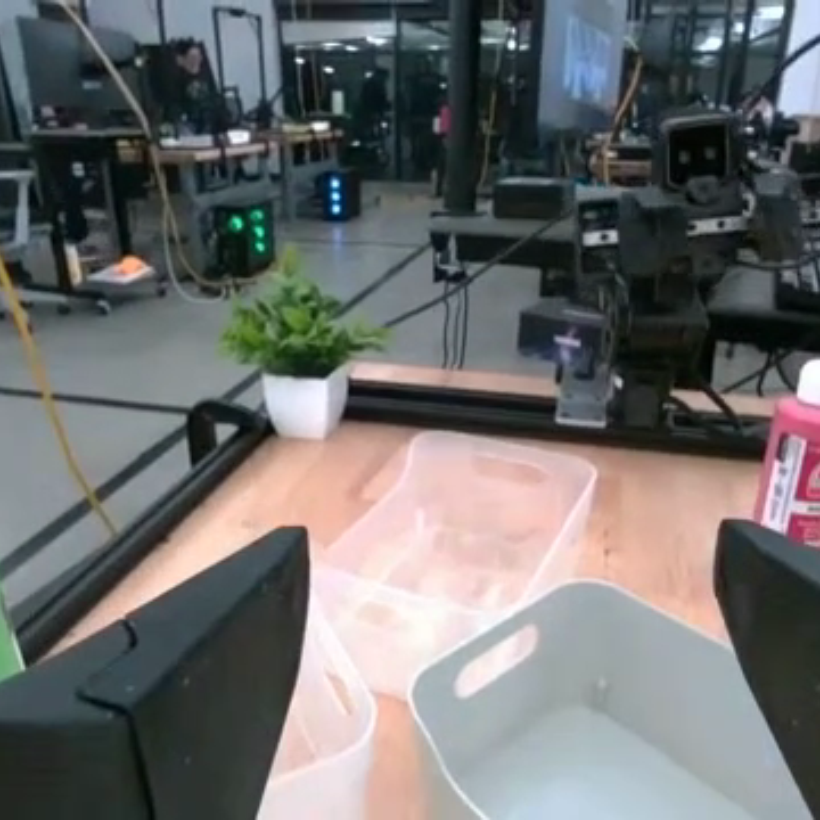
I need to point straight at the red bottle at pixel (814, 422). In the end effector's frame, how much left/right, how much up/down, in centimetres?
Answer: 22.3 right / 10.4 down
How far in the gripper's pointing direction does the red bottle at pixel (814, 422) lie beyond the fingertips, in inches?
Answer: 13.2
